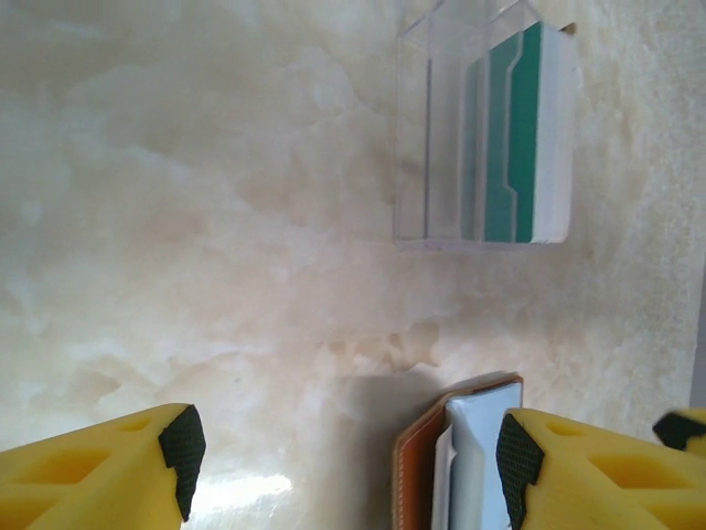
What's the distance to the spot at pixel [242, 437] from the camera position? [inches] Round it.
7 in.
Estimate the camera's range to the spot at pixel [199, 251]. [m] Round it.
0.15 m, roughly.
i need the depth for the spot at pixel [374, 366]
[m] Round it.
0.21 m from the camera.
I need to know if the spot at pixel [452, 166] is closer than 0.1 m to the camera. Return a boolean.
false
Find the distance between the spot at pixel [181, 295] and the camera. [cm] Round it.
Depth: 15 cm.
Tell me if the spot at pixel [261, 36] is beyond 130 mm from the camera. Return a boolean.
true
